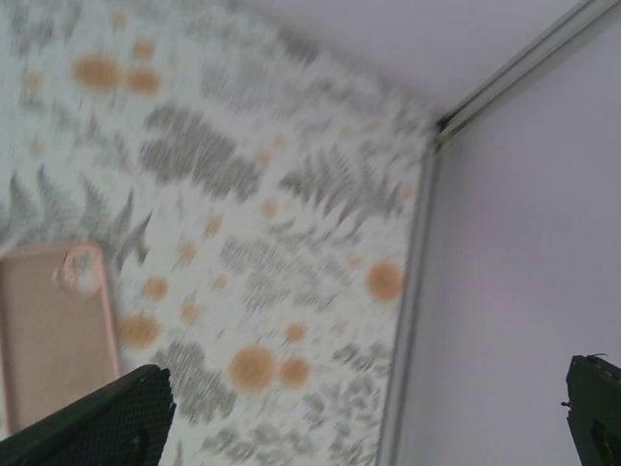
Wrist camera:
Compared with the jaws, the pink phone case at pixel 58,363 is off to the left.
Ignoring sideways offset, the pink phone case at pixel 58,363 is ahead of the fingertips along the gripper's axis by 17.8 centimeters.
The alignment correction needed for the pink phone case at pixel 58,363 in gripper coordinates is 25.3 centimeters left and 16.3 centimeters down.
